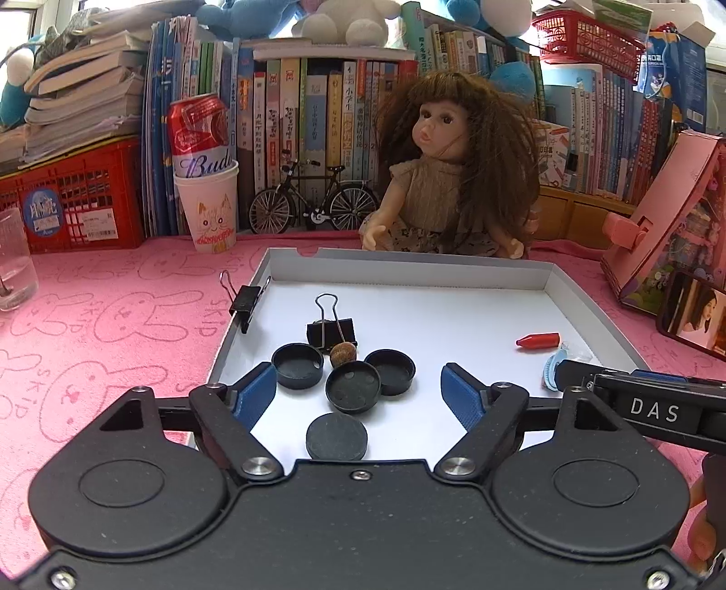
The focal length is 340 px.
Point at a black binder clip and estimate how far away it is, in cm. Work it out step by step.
Location: (339, 330)
Edges: (306, 327), (350, 318)
Size in pixels = √((350 − 306)² + (327 − 318)²) = 45 px
Physical size ≈ 3.1 cm
Distance = focal length × physical size ÷ size in pixels = 340 × 3.1 ÷ 45 = 23.4 cm
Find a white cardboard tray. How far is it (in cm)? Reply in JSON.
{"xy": [437, 308], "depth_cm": 29.5}
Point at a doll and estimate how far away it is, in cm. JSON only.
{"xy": [457, 146], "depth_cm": 31.4}
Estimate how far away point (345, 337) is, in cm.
23.5
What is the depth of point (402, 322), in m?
0.274
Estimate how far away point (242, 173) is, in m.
0.414
